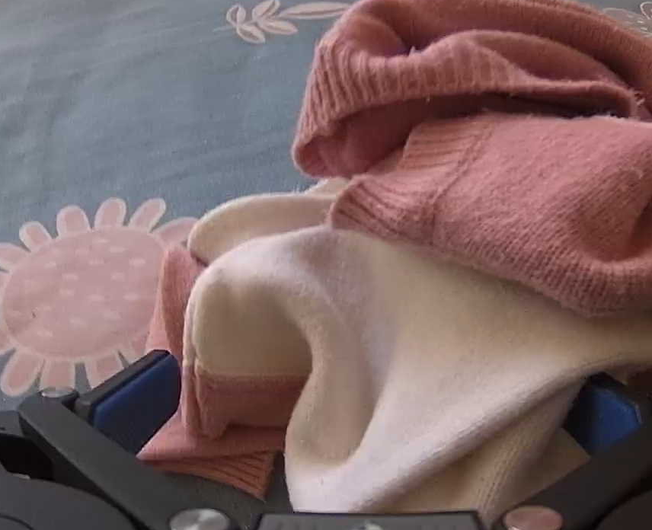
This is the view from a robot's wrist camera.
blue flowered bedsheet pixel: [30, 89]
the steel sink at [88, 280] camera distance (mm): Steel sink not visible.
